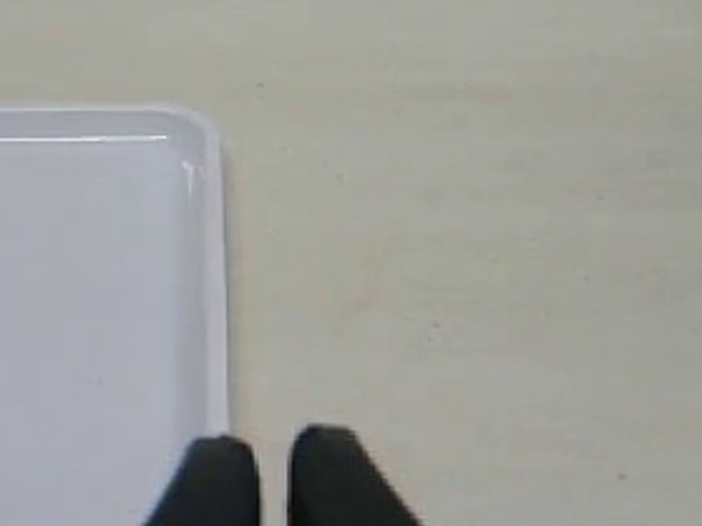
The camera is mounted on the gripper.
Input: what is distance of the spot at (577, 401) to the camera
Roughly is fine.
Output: Around 423 millimeters.
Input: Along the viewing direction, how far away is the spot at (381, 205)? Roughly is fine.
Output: That's 507 millimeters.
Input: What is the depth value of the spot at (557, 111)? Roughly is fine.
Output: Maybe 578 millimeters.
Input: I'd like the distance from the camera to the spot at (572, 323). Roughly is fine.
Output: That's 455 millimeters.
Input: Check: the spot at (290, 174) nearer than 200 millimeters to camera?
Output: no
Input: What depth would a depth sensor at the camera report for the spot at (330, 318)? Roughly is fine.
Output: Approximately 448 millimeters.
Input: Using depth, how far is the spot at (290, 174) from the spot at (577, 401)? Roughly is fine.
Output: About 163 millimeters.
